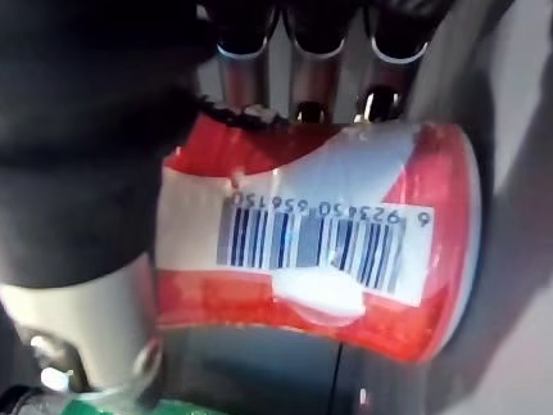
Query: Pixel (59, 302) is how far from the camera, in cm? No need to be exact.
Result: 7 centimetres.
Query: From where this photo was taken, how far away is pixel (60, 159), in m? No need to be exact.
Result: 0.05 metres.
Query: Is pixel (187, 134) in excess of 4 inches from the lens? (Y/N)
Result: N.
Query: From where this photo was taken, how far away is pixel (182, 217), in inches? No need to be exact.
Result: 4 inches.
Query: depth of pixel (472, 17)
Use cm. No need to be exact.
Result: 12 centimetres.
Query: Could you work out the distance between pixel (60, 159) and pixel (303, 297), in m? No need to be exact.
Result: 0.06 metres.
